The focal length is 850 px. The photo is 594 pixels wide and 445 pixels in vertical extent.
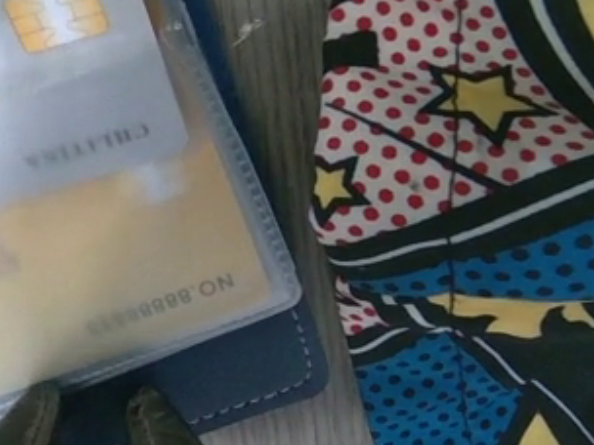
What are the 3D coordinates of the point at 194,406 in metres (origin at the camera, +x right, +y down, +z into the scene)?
(-0.018, 0.032, 0.147)

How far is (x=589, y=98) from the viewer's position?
12.5cm

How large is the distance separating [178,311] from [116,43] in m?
0.045

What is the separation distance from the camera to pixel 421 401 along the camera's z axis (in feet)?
0.520

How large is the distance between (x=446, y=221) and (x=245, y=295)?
0.036 meters

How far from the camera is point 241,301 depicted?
0.139 meters

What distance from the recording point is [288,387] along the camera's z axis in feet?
0.489

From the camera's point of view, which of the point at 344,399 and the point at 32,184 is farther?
the point at 344,399

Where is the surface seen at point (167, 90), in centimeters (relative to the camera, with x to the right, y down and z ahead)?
(-1.8, -1.9, 12.0)

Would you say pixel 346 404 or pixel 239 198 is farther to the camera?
pixel 346 404

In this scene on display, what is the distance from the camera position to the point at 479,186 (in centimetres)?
11.7

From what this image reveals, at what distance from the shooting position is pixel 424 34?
0.419 ft

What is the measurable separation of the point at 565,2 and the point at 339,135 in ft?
0.114

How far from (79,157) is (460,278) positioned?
0.056m

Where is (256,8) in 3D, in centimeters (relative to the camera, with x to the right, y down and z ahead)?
(-0.7, -3.2, 13.1)

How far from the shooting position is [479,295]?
0.415 feet

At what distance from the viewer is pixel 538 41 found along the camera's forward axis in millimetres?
127

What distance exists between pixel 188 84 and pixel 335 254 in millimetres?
32

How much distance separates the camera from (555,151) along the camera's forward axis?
4.64 inches
